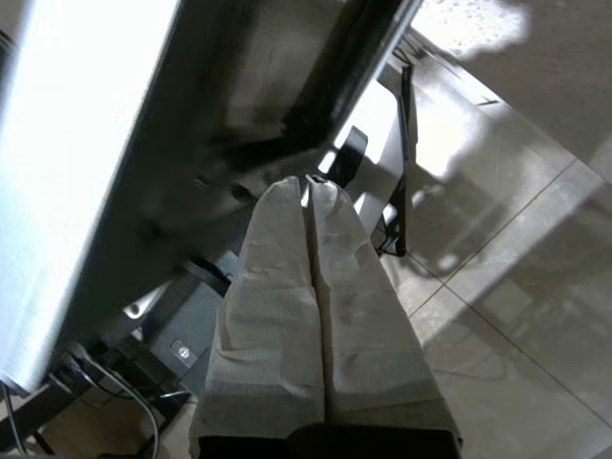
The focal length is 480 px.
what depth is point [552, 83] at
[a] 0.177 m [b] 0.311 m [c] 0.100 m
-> [b] 0.311 m
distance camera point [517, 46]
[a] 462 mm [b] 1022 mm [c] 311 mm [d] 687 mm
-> [c] 311 mm
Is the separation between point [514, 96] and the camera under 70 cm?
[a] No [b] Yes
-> [b] Yes
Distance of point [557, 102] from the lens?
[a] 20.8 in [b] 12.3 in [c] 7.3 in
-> [b] 12.3 in
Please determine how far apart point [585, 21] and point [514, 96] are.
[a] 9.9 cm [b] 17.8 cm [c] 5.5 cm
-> [c] 5.5 cm
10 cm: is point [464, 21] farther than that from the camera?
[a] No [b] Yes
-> [b] Yes
